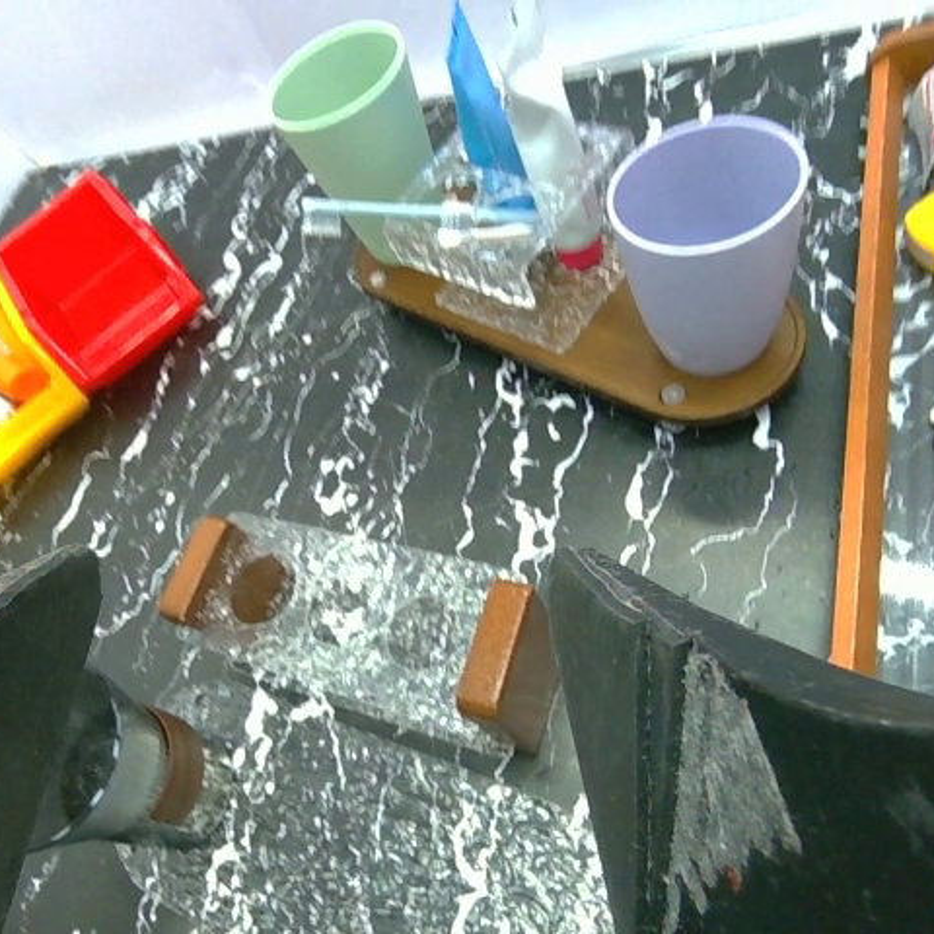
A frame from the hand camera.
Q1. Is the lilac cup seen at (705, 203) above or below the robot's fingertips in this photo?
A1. above

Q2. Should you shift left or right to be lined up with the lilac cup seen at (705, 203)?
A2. right

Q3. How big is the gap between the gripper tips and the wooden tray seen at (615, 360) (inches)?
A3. approx. 12.5in

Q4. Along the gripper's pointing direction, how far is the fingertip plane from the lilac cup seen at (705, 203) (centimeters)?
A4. approx. 23.8cm

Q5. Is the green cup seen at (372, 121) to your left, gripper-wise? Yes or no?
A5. no

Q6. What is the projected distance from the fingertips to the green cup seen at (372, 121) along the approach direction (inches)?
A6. approx. 13.3in

